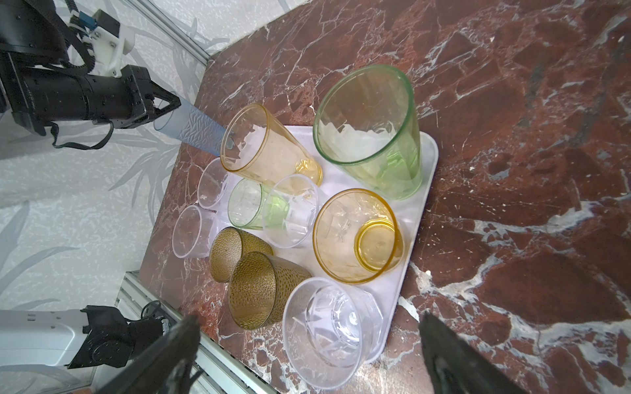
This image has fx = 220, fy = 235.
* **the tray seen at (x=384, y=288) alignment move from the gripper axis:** right: 8.9 cm / down: 11.6 cm
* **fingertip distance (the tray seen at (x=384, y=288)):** 19.4 cm
